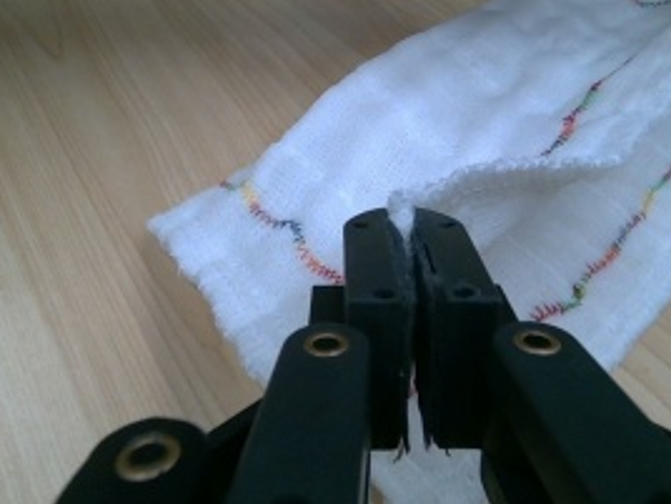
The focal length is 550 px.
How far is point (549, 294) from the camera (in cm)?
19.2
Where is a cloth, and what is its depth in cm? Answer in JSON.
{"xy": [544, 121], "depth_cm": 22.9}
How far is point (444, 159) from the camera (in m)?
0.21
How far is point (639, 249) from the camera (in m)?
0.21
